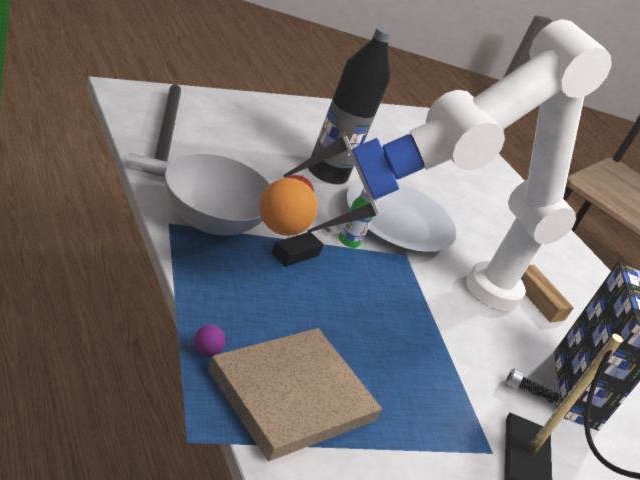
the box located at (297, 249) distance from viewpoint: 1.3 meters
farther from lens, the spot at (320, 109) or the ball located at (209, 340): the spot at (320, 109)
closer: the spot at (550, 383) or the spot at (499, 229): the spot at (550, 383)
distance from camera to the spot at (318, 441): 1.0 meters
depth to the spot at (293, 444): 1.0 meters
